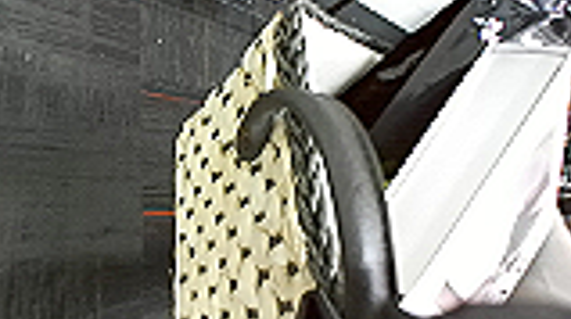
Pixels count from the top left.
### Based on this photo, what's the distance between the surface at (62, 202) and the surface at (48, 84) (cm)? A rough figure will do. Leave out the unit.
23

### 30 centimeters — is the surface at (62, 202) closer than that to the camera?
no

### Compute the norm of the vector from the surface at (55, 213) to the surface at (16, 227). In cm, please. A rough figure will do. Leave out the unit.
6

